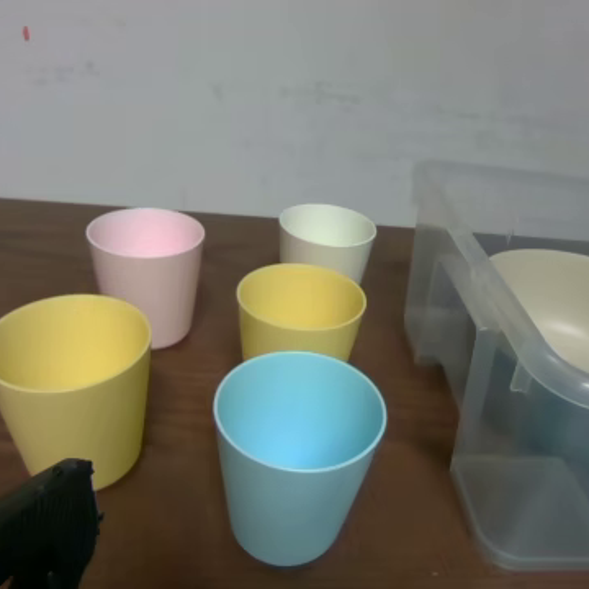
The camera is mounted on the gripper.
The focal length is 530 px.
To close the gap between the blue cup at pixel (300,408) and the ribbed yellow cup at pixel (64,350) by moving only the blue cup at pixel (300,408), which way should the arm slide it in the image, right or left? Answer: left
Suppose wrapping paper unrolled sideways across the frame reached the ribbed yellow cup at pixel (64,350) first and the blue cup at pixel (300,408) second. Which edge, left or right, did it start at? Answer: left
